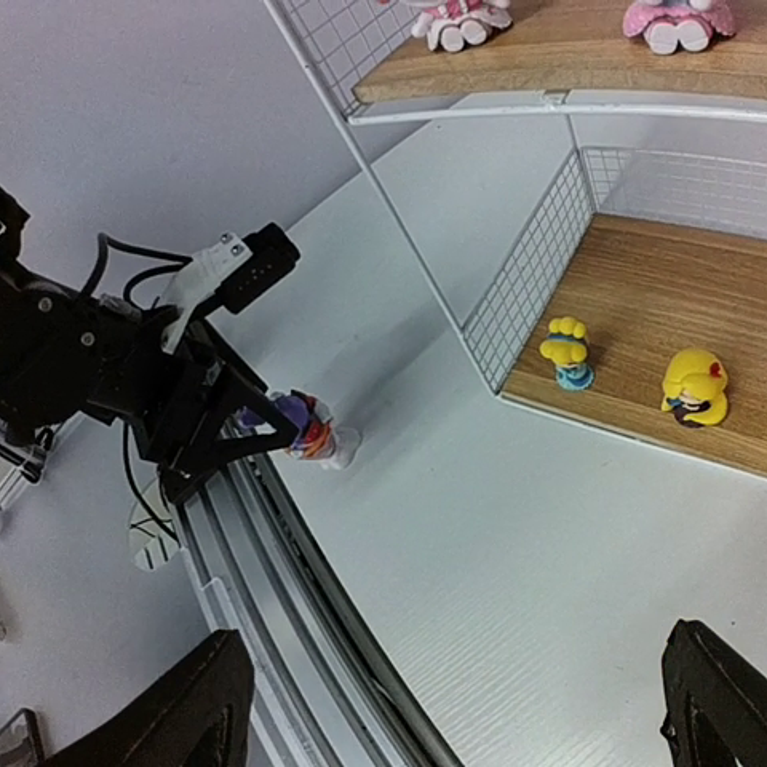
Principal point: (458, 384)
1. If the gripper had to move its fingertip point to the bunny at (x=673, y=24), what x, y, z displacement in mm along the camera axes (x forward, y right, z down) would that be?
(38, 65, -160)
